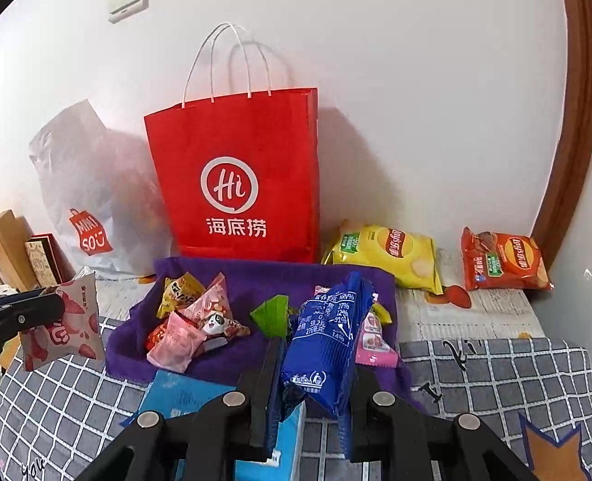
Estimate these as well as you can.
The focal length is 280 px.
depth of the blue snack packet at (x=326, y=342) = 8.5 centimeters
sensor-to-light blue box at (x=186, y=394) distance = 21.7 centimeters
depth to pixel (x=142, y=294) = 42.0 centimeters
distance from camera to pixel (x=429, y=366) = 28.2 centimeters
deeper object, pixel (x=432, y=164) vs pixel (x=132, y=313) = Pixel (x=432, y=164)
farther target (pixel (x=168, y=249), pixel (x=178, y=310)) = Pixel (x=168, y=249)
